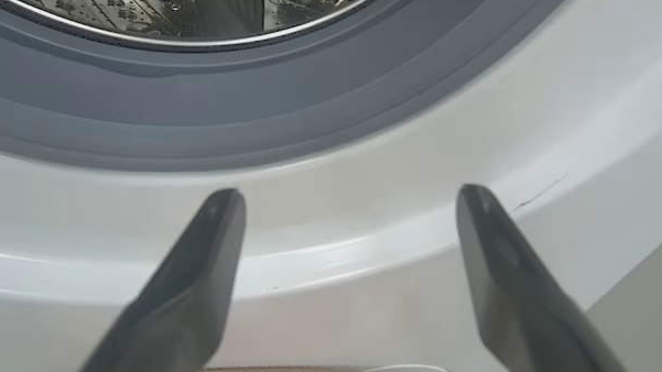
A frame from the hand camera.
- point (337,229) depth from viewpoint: 0.293 metres
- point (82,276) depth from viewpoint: 0.291 metres
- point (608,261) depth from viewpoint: 0.299 metres
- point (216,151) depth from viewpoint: 0.246 metres
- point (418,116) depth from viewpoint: 0.235 metres
